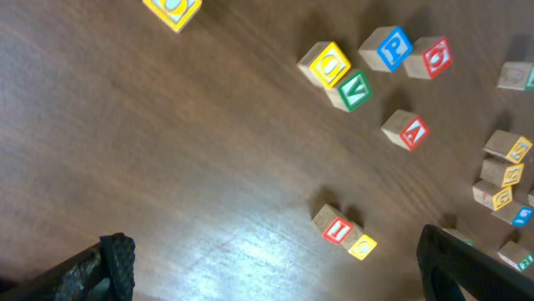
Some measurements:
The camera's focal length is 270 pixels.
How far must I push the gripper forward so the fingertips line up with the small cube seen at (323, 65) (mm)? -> 178 millimeters
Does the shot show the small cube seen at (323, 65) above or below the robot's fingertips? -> above
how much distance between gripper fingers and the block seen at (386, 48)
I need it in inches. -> 9.1 inches
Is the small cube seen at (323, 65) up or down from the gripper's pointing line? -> up
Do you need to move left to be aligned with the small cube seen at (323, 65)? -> nope
